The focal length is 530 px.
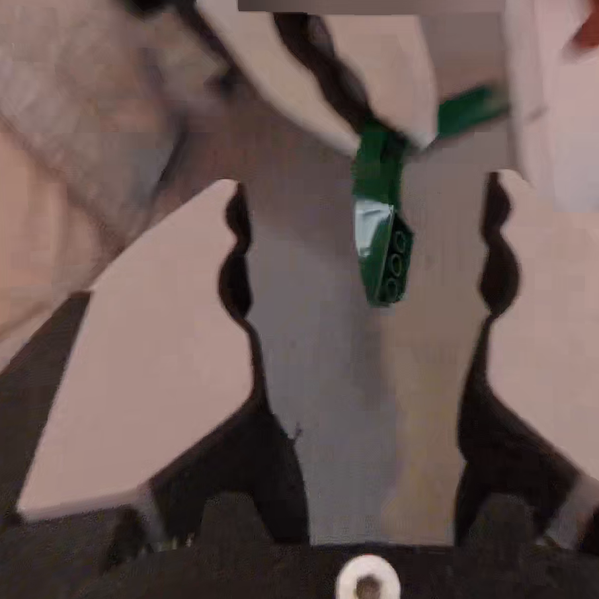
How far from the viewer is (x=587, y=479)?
62 millimetres

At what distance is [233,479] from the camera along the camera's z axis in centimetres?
7.8

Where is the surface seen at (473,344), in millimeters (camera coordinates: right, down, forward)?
(79, 19, 237)

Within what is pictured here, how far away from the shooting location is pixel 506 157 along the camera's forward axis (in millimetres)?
223

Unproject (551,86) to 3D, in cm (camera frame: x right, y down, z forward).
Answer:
(10.9, -9.2, 20.7)

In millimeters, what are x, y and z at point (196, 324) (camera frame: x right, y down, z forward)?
(-15, 3, 88)

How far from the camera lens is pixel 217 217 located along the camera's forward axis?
0.359 ft

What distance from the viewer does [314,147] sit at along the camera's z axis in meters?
0.281

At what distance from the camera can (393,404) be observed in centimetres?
25.9

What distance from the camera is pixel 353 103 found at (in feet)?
0.606

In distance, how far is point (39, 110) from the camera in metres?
0.283

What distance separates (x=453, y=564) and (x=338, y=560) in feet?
0.036

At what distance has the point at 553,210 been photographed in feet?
0.340
